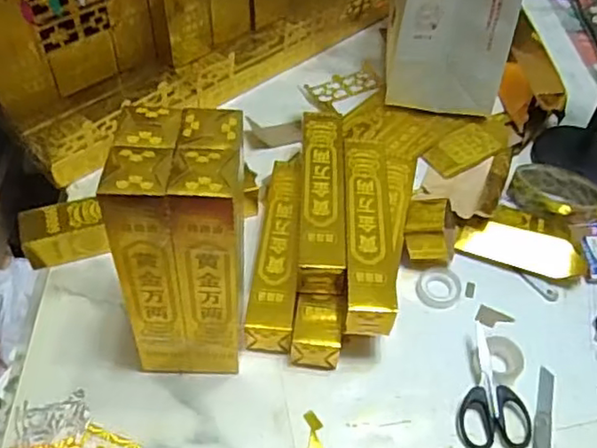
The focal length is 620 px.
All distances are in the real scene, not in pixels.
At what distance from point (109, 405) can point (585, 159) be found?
0.592 metres

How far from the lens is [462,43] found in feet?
2.322

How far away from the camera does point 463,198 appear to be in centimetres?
68.5

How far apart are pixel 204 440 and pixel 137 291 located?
0.489 ft

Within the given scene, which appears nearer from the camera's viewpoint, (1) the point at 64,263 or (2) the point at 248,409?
(2) the point at 248,409

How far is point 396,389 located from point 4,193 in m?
0.601

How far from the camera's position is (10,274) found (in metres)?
0.792

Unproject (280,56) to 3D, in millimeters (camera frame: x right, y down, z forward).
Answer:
(-23, -223, 824)

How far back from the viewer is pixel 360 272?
1.760 feet

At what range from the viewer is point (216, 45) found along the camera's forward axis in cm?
83.2

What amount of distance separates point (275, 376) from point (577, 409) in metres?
0.270

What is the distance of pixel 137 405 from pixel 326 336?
0.174 meters

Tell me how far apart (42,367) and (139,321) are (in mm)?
135

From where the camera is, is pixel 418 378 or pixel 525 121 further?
pixel 525 121

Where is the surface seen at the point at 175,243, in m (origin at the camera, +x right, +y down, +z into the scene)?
(-0.084, 0.013, 0.429)

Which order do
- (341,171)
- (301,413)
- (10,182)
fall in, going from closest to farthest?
(301,413)
(341,171)
(10,182)

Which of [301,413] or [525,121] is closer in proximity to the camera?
[301,413]

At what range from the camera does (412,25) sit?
0.696 m

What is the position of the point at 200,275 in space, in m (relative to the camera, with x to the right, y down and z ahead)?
(-0.071, 0.037, 0.455)

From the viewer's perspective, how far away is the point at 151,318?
0.503m

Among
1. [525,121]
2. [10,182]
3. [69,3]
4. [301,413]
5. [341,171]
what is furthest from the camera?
[10,182]

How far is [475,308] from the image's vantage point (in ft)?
2.016

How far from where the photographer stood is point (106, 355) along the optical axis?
0.579 metres
